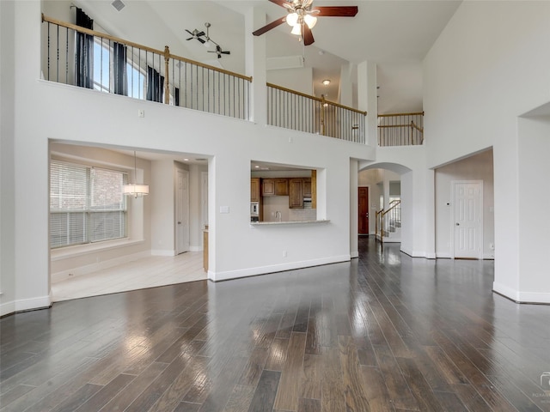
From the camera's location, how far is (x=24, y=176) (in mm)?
3189

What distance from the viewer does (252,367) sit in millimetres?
2045

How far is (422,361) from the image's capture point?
2129 millimetres

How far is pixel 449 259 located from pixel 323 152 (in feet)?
13.7

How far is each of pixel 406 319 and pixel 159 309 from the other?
2.98 meters

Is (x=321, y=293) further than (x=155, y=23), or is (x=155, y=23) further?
(x=155, y=23)

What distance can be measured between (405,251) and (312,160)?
4162 mm

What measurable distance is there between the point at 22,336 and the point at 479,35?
731 centimetres

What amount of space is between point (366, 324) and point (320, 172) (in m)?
3.82

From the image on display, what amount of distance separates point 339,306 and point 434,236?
4662 millimetres

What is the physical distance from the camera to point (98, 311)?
322cm

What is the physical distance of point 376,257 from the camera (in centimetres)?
675

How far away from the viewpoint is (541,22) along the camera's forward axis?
9.90 ft

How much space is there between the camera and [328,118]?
23.2ft

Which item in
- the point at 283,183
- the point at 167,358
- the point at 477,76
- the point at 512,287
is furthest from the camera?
the point at 283,183

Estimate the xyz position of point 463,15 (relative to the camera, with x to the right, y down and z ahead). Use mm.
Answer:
(3425, -3456, 4695)

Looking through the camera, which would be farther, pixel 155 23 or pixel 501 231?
pixel 155 23

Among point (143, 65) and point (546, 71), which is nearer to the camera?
point (546, 71)

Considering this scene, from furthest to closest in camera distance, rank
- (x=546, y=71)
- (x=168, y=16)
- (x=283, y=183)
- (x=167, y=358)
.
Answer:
(x=283, y=183) > (x=168, y=16) > (x=546, y=71) > (x=167, y=358)

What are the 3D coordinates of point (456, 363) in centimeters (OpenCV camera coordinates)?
(148, 129, 211)

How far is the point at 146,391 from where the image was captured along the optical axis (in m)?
1.77

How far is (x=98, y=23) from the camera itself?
5.05 meters

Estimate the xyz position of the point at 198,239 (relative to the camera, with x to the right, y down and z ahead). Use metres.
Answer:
(-2.36, 1.04, 7.95)
